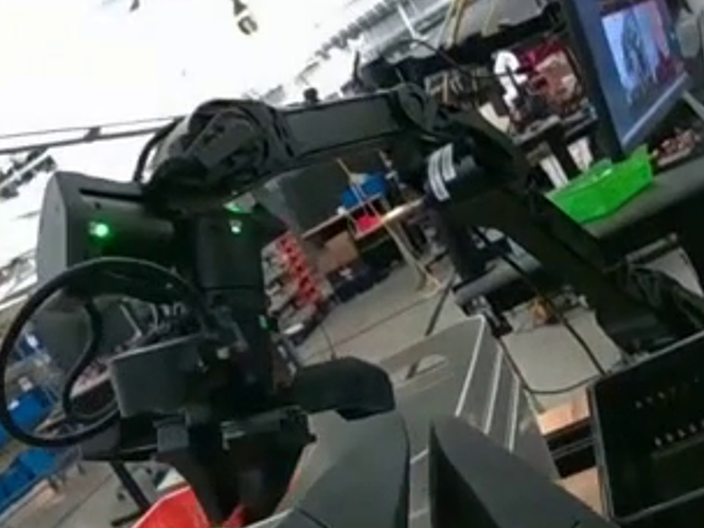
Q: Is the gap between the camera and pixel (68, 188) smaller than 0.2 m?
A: No.
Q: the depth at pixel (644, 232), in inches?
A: 29 in.
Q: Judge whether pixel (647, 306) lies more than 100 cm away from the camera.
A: No.
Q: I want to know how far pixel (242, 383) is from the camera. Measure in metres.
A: 0.43 m.
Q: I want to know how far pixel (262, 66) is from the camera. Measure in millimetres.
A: 4631 mm.
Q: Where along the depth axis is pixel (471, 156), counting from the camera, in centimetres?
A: 63 cm.
